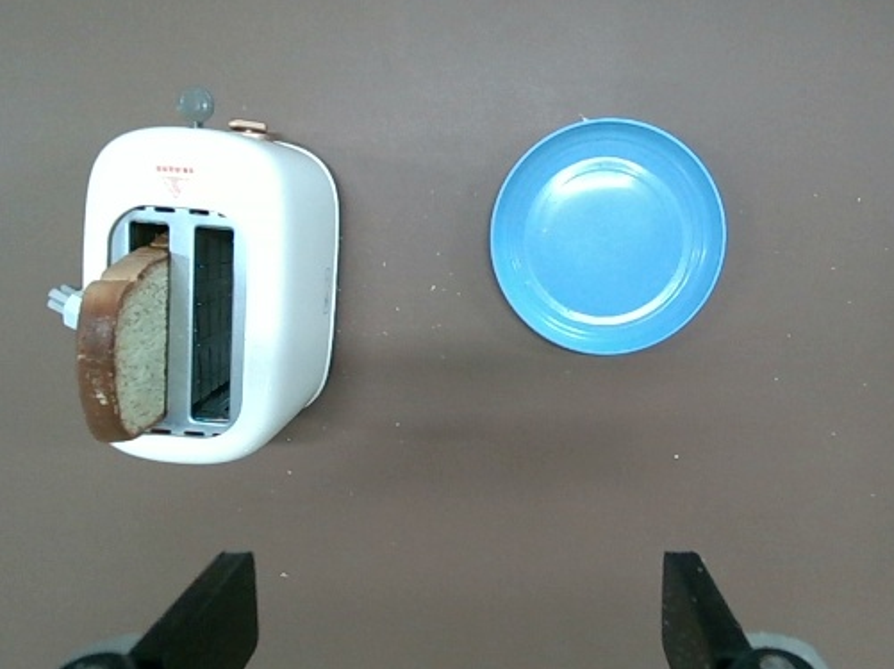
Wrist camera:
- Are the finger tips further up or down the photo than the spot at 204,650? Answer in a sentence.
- The finger tips are further up in the photo.
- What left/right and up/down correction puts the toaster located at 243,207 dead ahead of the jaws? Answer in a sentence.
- Centering the claw on the toaster means moving it 15.6 centimetres left and 10.0 centimetres up.
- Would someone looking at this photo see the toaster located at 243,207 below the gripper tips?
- No.
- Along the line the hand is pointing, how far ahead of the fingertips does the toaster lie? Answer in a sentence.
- The forward distance from the fingertips along the gripper's axis to the toaster is 28.1 centimetres.
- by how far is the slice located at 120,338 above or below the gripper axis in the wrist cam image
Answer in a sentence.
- In the tool frame, the up-or-down offset from the tool line to the slice located at 120,338 is 2.5 centimetres up.
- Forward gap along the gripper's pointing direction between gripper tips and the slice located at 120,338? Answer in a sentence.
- For the fingertips to be even with the slice located at 120,338, the arm must advance 21.9 centimetres.
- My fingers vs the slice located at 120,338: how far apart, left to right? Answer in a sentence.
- For the fingers to line up with the slice located at 120,338, the hand should shift 20.4 centimetres left.
